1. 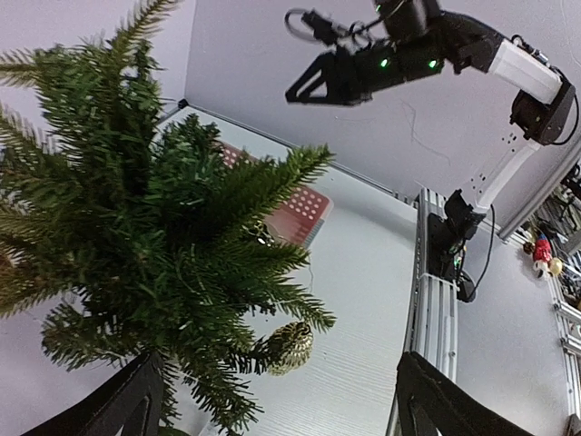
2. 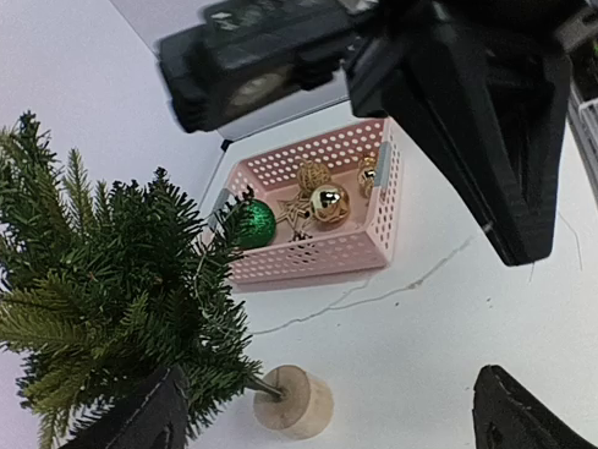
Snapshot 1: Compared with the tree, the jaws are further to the right in the image.
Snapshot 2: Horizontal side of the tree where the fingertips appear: right
